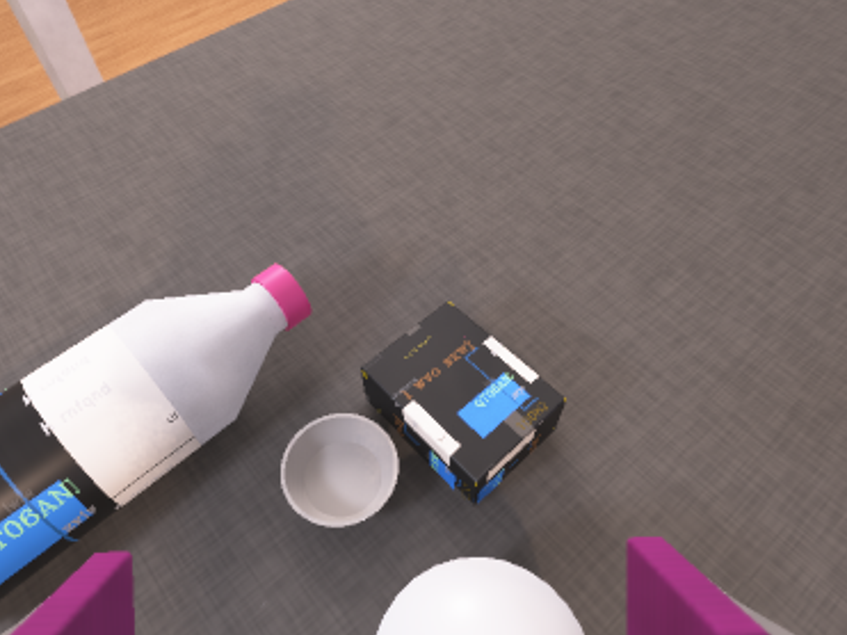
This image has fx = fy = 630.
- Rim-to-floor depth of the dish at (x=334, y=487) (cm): 1.3
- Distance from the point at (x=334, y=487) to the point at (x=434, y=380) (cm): 6.5
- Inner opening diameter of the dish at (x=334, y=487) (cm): 4.7
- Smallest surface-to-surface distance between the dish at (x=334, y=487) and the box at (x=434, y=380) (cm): 0.8
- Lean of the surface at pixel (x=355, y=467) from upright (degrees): 90
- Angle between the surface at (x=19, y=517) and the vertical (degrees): 35
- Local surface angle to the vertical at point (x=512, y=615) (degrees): 66
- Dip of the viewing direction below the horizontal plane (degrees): 55
